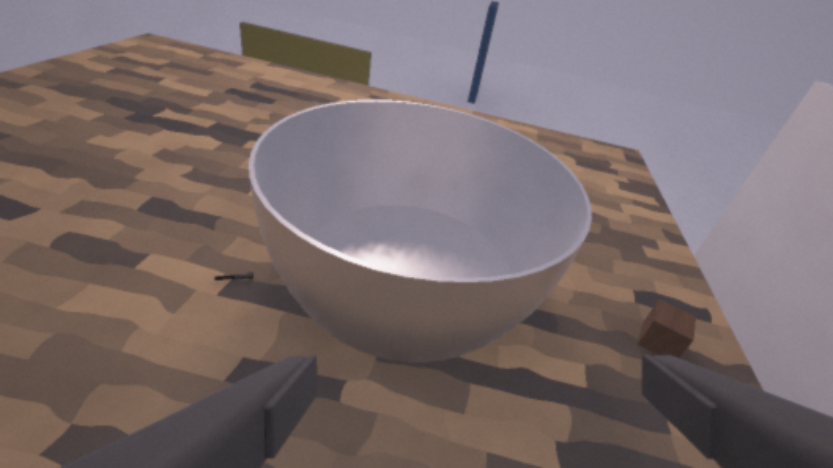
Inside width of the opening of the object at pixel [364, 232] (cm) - 24.4 centimetres
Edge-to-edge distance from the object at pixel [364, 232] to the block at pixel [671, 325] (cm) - 9.2 centimetres
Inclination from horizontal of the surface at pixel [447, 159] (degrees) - 78°
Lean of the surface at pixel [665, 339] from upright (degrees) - 0°
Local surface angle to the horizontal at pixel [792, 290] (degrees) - 90°
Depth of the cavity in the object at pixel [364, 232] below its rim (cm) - 10.5 centimetres
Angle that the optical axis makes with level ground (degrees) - 37°
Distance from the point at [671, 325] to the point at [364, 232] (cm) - 28.0 centimetres
